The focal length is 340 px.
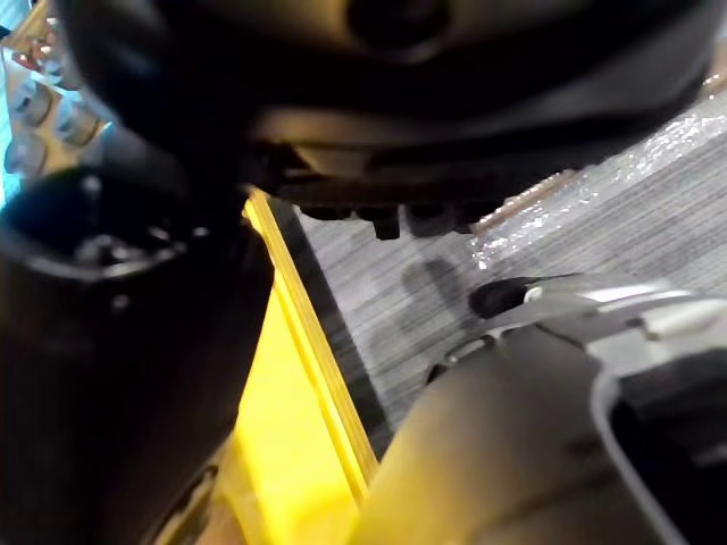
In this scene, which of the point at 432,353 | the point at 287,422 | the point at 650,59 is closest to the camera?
the point at 650,59

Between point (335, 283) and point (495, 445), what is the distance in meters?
0.67

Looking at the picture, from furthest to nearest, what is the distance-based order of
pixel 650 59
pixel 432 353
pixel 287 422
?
pixel 432 353, pixel 287 422, pixel 650 59

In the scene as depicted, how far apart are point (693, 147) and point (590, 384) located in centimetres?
69.1

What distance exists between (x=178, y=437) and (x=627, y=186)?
28.29 inches

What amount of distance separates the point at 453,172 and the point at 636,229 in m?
0.67

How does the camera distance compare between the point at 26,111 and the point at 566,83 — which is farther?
the point at 26,111

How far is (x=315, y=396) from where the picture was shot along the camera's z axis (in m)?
0.51

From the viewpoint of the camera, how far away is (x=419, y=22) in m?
0.04

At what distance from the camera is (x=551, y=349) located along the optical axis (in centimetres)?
11.7

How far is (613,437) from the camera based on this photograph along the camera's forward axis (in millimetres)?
77

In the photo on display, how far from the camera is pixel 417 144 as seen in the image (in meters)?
0.05

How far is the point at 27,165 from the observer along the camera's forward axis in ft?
2.37

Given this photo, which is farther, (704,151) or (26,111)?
(26,111)

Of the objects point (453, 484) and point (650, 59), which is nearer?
point (650, 59)

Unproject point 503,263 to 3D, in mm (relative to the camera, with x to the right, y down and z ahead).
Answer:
(248, -27, 638)

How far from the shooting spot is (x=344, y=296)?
2.427 feet

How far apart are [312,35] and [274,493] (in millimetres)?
606

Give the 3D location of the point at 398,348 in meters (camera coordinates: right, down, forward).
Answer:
(0.057, 0.141, 0.697)

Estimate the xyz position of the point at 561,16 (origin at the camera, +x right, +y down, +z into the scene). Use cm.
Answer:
(2.2, -3.0, 4.0)

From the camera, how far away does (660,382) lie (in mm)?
86

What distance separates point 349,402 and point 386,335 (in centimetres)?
19.0

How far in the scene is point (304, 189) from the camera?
70 millimetres
